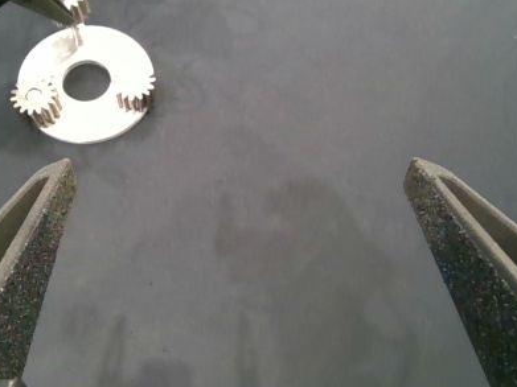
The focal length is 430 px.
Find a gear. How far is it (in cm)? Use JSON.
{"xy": [33, 99], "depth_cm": 42.3}
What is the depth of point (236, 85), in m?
0.457
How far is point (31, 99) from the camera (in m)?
0.422
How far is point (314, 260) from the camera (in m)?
0.396
